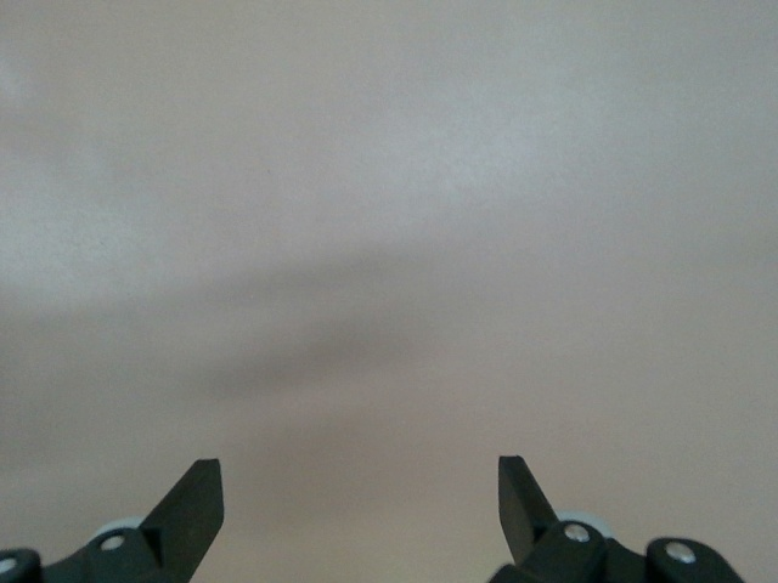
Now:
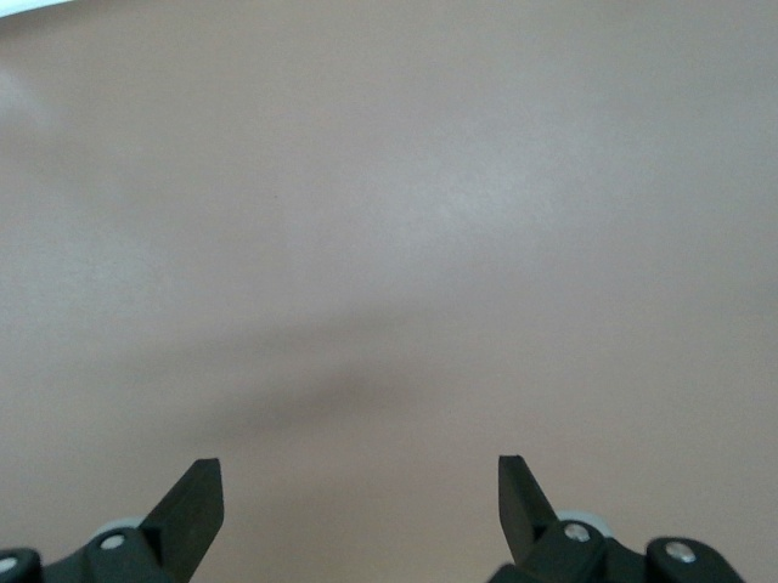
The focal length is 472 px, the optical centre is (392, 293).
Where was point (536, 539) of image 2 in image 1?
on the gripper
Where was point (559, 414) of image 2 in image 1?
[563, 394]
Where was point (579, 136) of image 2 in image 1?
[594, 103]
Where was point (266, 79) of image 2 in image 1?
[254, 39]
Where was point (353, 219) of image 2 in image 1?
[351, 193]
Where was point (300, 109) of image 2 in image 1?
[292, 73]
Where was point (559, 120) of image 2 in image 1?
[574, 85]
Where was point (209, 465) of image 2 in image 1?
on the gripper
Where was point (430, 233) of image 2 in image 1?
[433, 209]
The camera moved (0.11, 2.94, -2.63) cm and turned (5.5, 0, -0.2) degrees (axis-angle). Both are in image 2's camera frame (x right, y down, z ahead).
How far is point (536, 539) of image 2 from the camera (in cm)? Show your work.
In image 1: it moves with the camera, so can't triangulate
Depth by eye ≈ 11.3 cm
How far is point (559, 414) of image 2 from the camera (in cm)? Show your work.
In image 1: (563, 394)
Lens distortion: small
Without the rotation = (563, 394) rotated by (-5.5, 0, 0.2) degrees = (567, 443)
Parallax in y = 443 - 414 = 29 px
Pixels from centre = 443 - 293 = 150 px
Depth = (focal length × move down - pixels from centre × move ahead) / parallax = (472 × 2.94 - 150 × (-2.63)) / 29 = (1387.68 - (-394.5)) / 29 = 1782.18 / 29 = 61.5 cm
